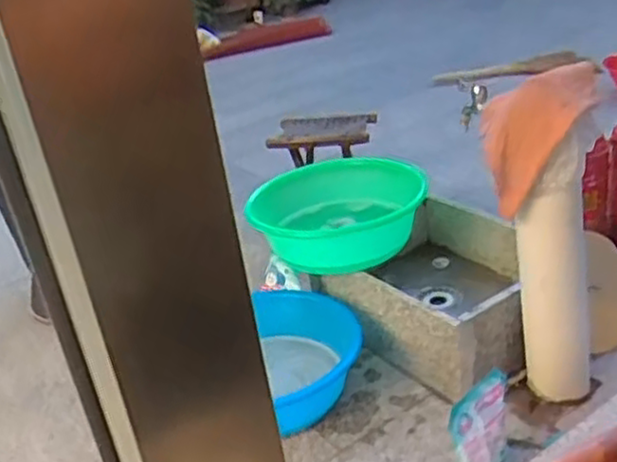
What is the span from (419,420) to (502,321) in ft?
0.78

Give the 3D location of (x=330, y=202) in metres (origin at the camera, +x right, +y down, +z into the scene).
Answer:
(0.050, -0.066, 1.658)

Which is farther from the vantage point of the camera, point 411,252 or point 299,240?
point 411,252

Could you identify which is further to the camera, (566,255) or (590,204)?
(590,204)

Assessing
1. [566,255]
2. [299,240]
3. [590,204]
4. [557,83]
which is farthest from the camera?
[590,204]

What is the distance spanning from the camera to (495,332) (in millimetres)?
1330

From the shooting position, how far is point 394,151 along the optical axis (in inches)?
114.18

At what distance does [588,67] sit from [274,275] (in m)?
0.78

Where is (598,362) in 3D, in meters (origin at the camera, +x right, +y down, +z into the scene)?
(0.555, 0.251, 1.381)

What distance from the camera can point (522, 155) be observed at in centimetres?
112.4

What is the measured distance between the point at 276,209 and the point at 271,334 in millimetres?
292

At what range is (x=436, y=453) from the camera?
1.22 m

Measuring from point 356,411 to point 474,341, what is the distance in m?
0.27

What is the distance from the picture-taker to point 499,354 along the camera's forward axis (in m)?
1.35

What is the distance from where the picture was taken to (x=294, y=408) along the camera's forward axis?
1.34 metres

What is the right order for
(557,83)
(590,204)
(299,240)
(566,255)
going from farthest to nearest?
(590,204) > (299,240) > (566,255) > (557,83)

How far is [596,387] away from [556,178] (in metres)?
0.46

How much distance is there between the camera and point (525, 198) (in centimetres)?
111.7

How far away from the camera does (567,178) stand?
43.31 inches

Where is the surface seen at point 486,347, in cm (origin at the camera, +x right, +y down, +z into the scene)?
(33.0, 21.7, 134.1)

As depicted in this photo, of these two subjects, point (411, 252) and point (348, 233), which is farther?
point (411, 252)

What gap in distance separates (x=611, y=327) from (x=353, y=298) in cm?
53.8

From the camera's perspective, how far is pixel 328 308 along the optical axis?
1.51 metres
